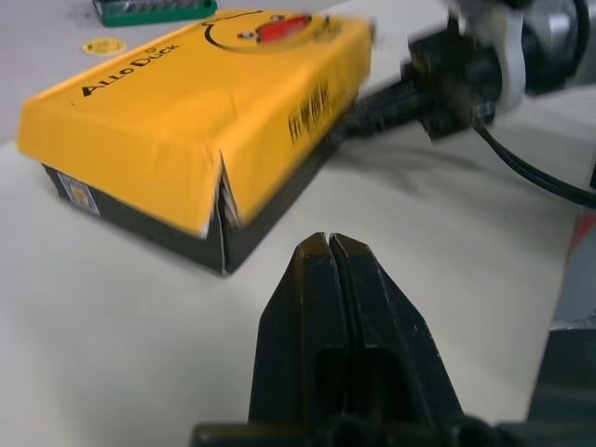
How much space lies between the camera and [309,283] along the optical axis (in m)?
0.070

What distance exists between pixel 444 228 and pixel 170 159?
0.552 feet

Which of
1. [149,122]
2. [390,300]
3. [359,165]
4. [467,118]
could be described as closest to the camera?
[390,300]

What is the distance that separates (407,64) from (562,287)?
0.171 m

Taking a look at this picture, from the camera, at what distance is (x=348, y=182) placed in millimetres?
260

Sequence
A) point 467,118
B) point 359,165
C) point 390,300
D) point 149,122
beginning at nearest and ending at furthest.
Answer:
point 390,300, point 149,122, point 467,118, point 359,165

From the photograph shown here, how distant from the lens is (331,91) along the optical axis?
0.240m

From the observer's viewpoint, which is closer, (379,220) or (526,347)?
(526,347)

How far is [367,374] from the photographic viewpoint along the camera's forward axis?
0.203 feet

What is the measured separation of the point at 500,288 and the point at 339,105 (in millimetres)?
155

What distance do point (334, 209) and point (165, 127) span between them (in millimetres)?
117

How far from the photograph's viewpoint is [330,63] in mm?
233

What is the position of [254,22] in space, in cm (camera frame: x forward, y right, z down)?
(27.5, -3.1, -15.3)

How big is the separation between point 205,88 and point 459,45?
0.475ft

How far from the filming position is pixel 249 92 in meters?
0.196

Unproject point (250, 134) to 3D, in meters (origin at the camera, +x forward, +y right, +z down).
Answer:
(0.174, -0.022, -0.043)

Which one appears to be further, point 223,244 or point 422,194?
point 422,194

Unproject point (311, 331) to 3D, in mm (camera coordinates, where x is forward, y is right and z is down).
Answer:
(61, 2, 18)

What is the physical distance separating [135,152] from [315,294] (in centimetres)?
13.6

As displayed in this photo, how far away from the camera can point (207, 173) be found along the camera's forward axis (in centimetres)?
15.8

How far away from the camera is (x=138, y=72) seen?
0.705 feet

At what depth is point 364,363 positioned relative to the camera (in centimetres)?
6.1

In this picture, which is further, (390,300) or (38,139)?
(38,139)
